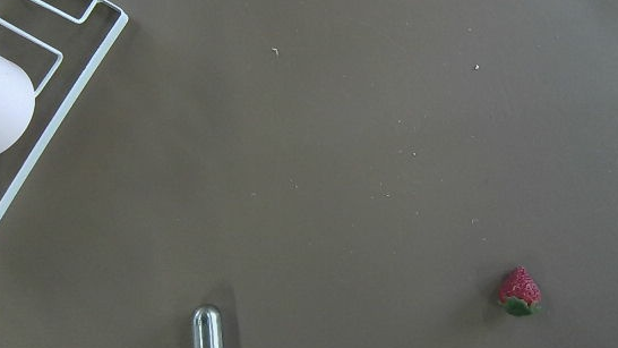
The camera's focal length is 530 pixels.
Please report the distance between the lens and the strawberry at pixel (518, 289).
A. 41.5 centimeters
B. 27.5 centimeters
A
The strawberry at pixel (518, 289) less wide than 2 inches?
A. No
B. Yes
B
